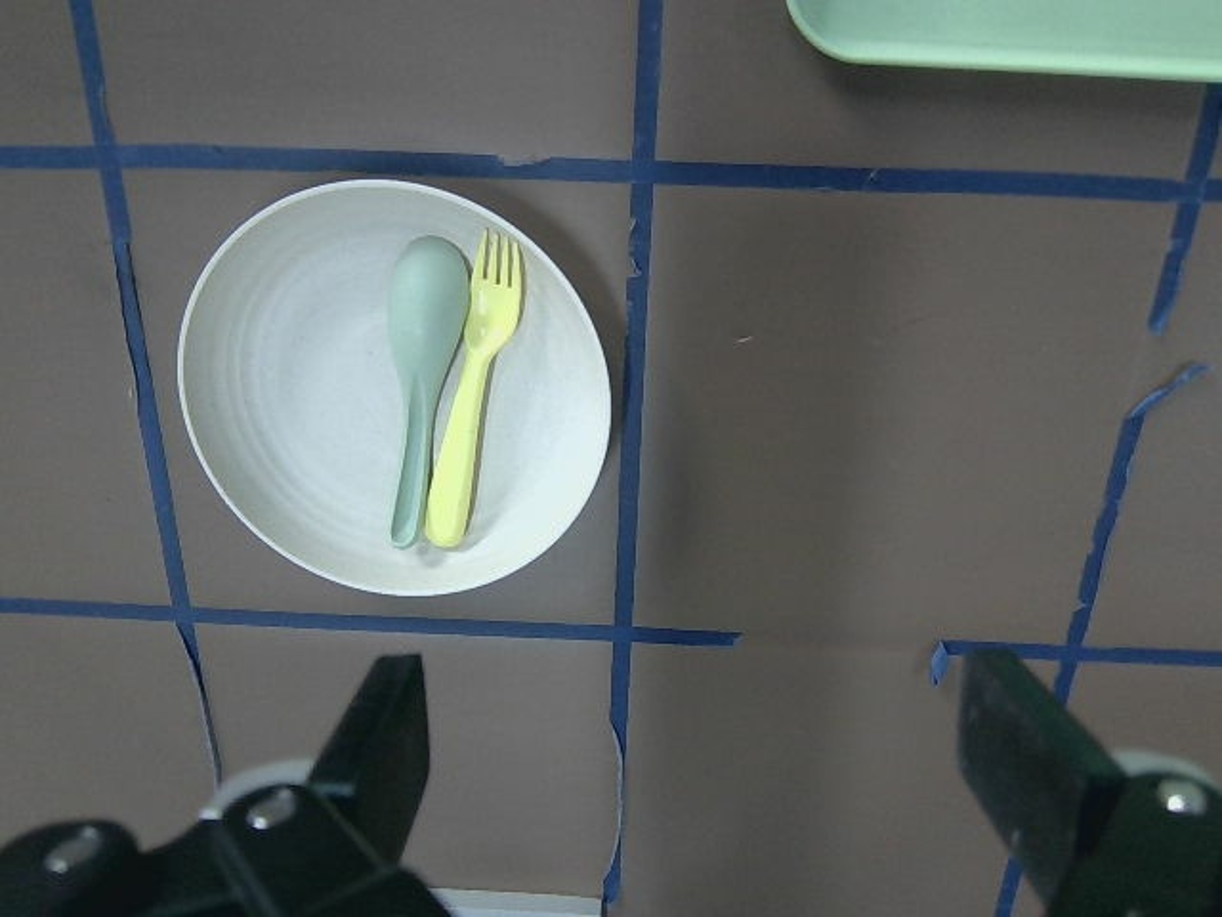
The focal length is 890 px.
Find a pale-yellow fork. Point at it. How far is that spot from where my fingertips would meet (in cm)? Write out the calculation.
Where the fingertips would meet: pixel (690, 672), depth ≈ 15.9 cm
Pale-yellow fork: pixel (470, 411), depth ≈ 42.0 cm
Forward = object depth - fingertip depth = 42.0 - 15.9 = 26.1 cm
Right of the fingertips ≈ -8.5 cm
Down from the fingertips ≈ -5.9 cm
Total distance = √(forward² + right² + down²) = √(26.1² + (-8.5)² + (-5.9)²) = 28.1 cm
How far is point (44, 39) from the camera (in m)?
0.376
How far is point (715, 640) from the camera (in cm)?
47.5
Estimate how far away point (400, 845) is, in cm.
12.9
